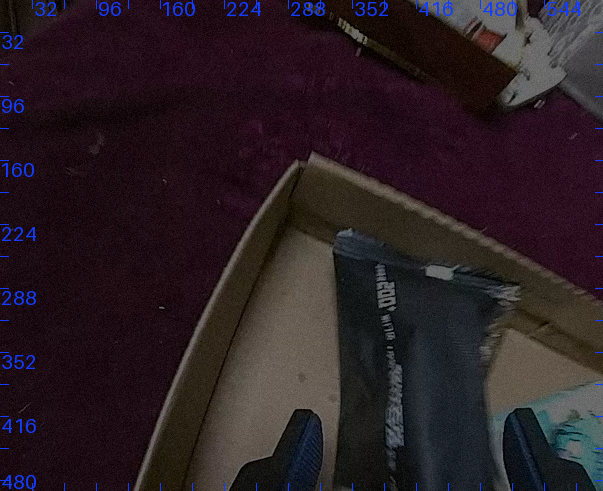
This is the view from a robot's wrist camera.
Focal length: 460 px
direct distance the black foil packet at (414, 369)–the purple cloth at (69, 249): 124mm
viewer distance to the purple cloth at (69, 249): 149mm
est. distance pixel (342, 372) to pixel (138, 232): 88mm
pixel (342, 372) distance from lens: 145mm
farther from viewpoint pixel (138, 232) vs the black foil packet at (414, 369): pixel (138, 232)
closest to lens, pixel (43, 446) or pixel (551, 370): pixel (43, 446)
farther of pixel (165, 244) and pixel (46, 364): pixel (165, 244)
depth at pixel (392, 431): 120mm
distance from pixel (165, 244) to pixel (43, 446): 80mm
